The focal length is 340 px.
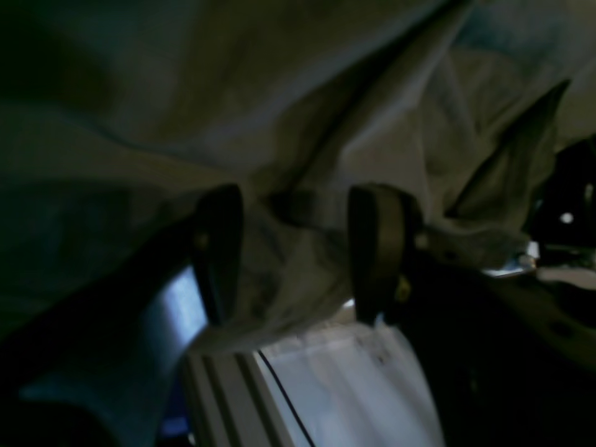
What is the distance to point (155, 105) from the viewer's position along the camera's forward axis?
112 millimetres

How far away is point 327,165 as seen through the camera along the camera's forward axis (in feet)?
0.478

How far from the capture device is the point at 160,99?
4.38 inches

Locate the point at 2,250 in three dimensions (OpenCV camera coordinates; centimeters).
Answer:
(-10.3, 0.9, 11.8)

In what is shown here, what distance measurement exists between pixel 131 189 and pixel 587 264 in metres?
0.323

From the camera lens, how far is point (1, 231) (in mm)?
114

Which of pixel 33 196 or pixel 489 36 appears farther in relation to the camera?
pixel 489 36

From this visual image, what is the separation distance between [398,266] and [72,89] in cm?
10.6

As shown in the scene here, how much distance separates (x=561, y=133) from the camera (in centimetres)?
24.7

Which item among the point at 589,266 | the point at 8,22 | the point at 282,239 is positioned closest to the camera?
the point at 8,22

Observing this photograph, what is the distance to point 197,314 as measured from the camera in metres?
0.091

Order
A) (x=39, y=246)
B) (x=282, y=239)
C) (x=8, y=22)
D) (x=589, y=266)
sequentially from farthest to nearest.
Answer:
1. (x=589, y=266)
2. (x=282, y=239)
3. (x=39, y=246)
4. (x=8, y=22)

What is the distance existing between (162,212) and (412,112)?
0.119 meters

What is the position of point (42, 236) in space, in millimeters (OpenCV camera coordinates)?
(-91, 5, 121)

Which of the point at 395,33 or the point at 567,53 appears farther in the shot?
the point at 567,53

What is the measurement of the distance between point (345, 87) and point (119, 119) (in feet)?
0.277

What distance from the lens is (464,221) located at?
0.218 meters

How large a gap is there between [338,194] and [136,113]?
0.283ft

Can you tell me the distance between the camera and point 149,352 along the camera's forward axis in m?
0.071

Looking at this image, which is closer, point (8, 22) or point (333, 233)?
point (8, 22)

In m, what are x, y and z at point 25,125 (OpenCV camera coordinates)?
(-0.081, -0.029, 0.101)

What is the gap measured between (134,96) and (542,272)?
318 millimetres

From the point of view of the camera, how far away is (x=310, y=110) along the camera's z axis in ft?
0.452
